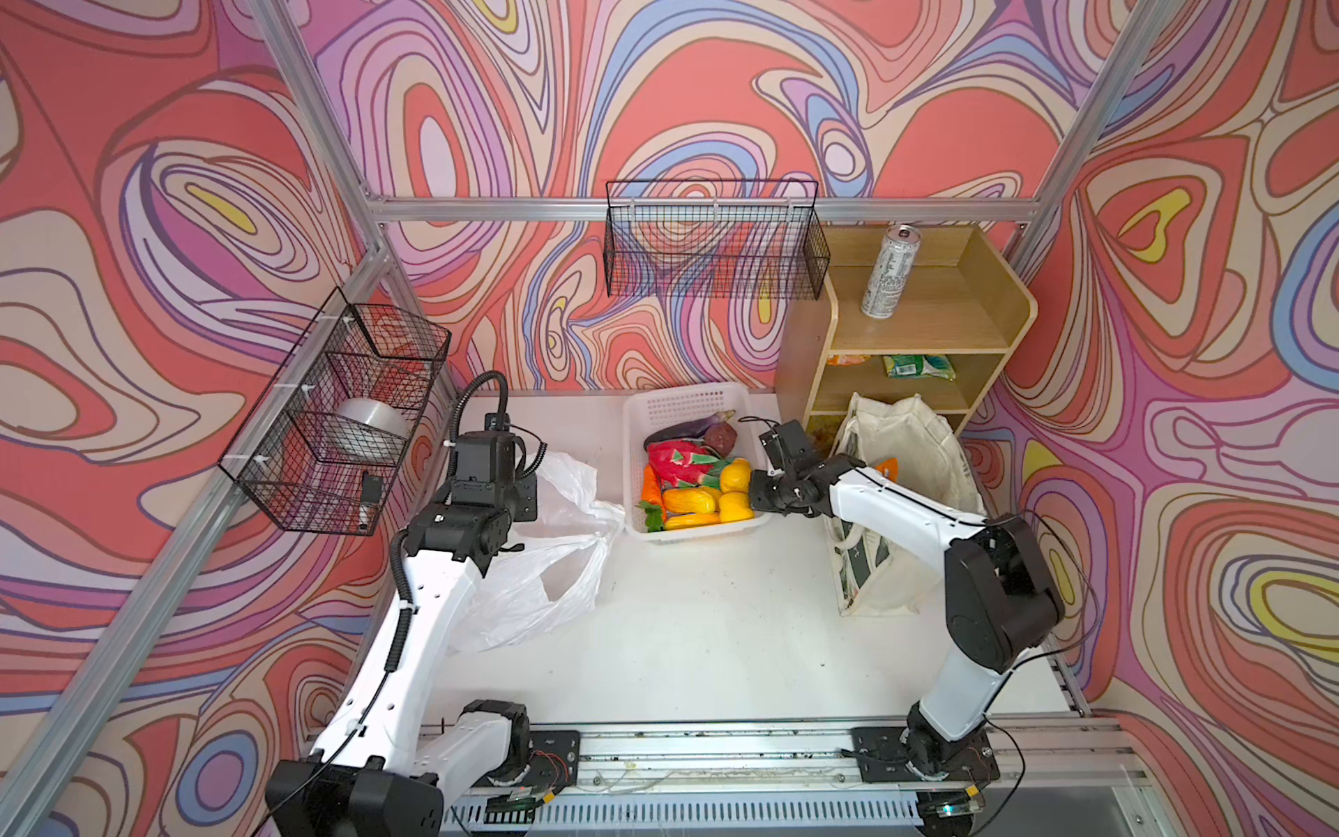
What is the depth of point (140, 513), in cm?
53.5
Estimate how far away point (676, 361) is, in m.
1.23
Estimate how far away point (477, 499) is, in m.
0.56
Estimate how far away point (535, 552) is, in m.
0.71
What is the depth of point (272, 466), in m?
0.67
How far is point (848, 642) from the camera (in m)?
0.88
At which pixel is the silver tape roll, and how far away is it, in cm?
(378, 413), 74.9 cm
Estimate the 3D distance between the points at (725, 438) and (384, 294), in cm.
73.1
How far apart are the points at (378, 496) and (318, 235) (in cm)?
43.9
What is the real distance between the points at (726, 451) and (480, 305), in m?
0.61
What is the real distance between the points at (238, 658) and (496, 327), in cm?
73.8
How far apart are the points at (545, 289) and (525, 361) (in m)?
0.21
